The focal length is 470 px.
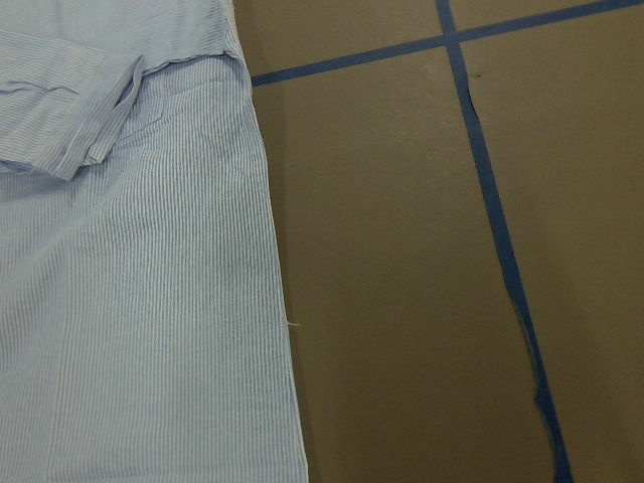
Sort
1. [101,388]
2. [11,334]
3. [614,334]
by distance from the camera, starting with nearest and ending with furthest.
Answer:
1. [614,334]
2. [101,388]
3. [11,334]

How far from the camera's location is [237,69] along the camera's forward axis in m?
0.368

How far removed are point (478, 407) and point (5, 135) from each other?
411 mm

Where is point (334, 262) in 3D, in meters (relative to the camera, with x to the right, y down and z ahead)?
(0.007, 0.014, 0.303)

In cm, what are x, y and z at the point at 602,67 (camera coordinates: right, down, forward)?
(19.0, -11.7, 31.5)

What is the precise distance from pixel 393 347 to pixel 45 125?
315 millimetres

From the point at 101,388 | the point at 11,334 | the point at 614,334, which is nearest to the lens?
the point at 614,334

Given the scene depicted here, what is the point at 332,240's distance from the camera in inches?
12.15

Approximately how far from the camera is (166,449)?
28.0 centimetres

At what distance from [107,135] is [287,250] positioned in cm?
17.8

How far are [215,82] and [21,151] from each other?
156 mm

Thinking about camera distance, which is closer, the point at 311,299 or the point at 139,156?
the point at 311,299

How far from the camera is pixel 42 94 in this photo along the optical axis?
0.390m

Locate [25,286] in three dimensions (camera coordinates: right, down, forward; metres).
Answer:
(-0.213, 0.033, 0.332)

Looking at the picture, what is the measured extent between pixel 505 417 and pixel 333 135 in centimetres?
21.2

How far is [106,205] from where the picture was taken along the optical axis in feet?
1.103

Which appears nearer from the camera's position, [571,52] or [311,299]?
[311,299]

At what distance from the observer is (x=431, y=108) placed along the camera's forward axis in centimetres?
32.8

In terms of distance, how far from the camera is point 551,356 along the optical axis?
0.858ft

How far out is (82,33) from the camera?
1.350 feet

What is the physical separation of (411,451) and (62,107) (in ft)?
1.176

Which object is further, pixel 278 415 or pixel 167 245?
pixel 167 245

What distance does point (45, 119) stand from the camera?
36.8 centimetres
